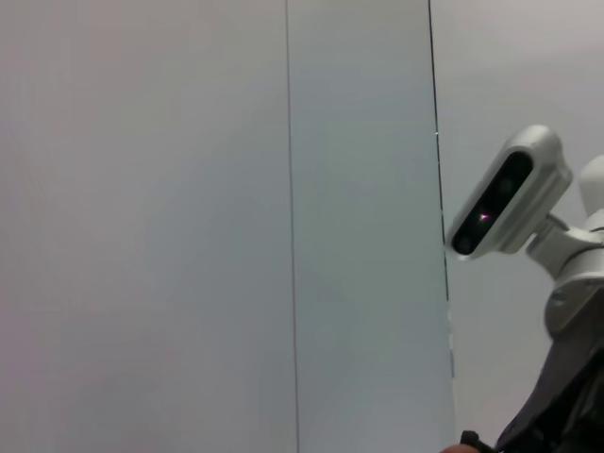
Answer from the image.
> Point (x=467, y=100) and point (x=211, y=104): which one is nearer to the camera? Format: JSON
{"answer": "point (x=211, y=104)"}
> How far is point (x=467, y=100) away from point (x=377, y=290)? Use cm. Format: JSON
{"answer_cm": 34.4}
> What's the distance to point (x=351, y=173) from the camera position? Use cm. Format: JSON
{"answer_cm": 72.3}
> Which one's nearer, point (x=378, y=430) or point (x=222, y=140)? Format: JSON
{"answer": "point (x=222, y=140)"}
> What's the camera's distance to point (x=377, y=290)? Use cm. Format: JSON
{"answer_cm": 75.7}
> Checking: how far is point (x=390, y=265) from my camera right now? Use cm. Format: JSON
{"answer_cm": 78.2}
